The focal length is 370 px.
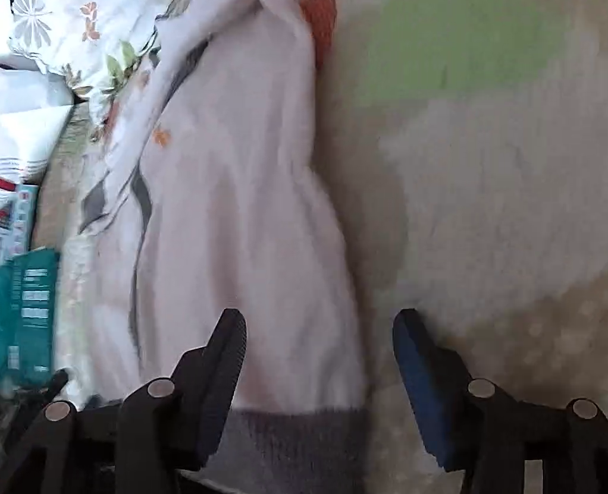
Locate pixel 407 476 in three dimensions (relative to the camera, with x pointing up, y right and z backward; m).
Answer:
(-0.080, 0.035, -0.105)

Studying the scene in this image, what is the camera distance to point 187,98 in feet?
0.815

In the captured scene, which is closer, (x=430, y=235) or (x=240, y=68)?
(x=430, y=235)

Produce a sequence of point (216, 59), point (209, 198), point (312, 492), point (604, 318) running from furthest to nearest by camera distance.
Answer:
point (216, 59)
point (209, 198)
point (312, 492)
point (604, 318)

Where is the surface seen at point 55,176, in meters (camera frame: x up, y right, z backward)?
(0.173, -0.654, -0.782)

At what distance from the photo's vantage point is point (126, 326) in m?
0.272

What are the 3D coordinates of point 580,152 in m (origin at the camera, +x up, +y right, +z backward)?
(0.025, 0.077, -0.078)

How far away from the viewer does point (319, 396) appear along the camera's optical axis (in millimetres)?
131

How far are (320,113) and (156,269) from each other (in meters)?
0.145

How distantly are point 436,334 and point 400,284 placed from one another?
0.021 meters

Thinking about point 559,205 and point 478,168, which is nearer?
point 559,205

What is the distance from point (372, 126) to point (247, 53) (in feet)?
0.405

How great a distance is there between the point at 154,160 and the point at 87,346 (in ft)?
0.889

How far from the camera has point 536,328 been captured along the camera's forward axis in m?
0.083

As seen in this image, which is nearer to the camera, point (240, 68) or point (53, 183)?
point (240, 68)

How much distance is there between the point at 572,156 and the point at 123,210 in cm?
34.5

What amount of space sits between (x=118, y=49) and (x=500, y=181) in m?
0.647

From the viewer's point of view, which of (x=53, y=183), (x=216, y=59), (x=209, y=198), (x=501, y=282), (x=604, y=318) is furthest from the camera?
(x=53, y=183)

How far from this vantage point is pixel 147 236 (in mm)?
250

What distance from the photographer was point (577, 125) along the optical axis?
0.257 feet

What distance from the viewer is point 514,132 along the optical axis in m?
0.094

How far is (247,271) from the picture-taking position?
6.43 inches

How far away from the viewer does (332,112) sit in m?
0.156
